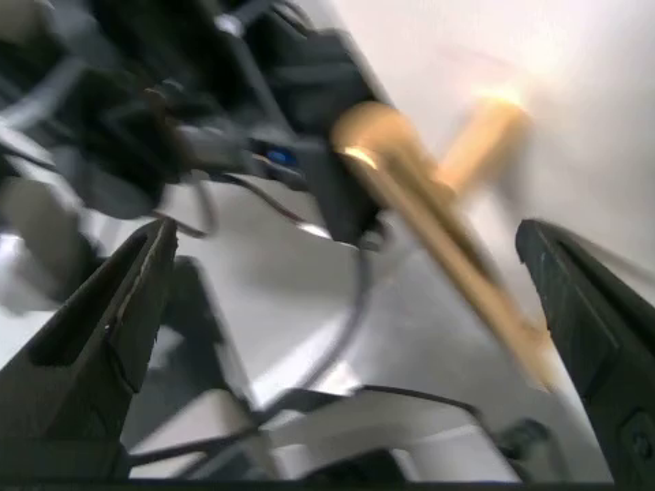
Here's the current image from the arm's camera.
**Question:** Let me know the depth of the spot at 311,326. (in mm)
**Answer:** Close to 957 millimeters.

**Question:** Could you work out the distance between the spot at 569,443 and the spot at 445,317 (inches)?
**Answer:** Close to 10.7 inches.

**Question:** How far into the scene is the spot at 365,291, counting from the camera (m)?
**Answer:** Around 0.942 meters.

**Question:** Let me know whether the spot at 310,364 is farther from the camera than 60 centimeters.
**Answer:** yes

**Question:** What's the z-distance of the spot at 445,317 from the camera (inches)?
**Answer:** Depth: 32.5 inches.

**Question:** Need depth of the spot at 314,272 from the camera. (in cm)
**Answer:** The spot at 314,272 sits about 85.7 centimeters away.

